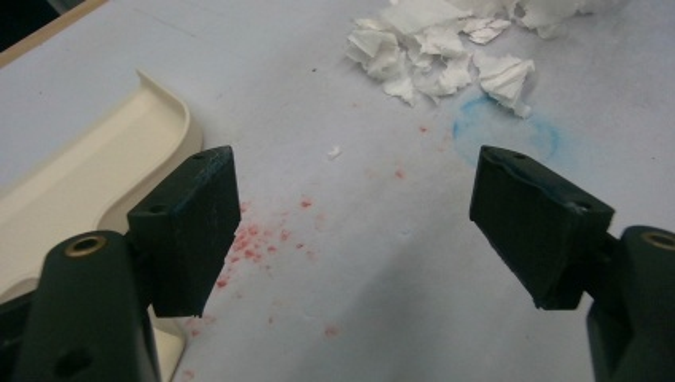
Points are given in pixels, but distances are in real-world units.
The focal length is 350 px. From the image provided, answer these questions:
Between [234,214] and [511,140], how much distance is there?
0.413 ft

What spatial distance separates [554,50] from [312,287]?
175mm

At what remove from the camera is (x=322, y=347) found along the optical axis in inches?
4.99

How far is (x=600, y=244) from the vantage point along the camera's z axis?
0.07 m

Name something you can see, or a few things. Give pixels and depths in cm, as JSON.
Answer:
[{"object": "faint blue stain", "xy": [503, 132], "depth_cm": 16.1}, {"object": "dustpan", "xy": [88, 174], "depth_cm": 20.4}, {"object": "scraps", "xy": [441, 48], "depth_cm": 19.5}]

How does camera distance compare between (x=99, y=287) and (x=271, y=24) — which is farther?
(x=271, y=24)

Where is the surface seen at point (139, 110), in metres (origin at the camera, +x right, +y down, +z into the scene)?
(-0.130, -0.053, 0.225)

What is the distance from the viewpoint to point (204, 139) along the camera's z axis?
7.93 inches

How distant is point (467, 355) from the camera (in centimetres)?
11.6

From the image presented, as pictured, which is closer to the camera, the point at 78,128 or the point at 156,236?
the point at 156,236

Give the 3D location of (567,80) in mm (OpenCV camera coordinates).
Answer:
(114, -55, 170)

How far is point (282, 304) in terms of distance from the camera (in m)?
0.14

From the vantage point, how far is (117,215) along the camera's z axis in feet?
0.53

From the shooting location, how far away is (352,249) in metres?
0.14

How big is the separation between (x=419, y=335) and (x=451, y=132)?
0.311ft

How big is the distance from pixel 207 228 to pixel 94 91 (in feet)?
0.78

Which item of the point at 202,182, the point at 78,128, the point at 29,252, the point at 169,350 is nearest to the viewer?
the point at 202,182

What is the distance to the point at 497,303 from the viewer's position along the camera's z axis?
123mm
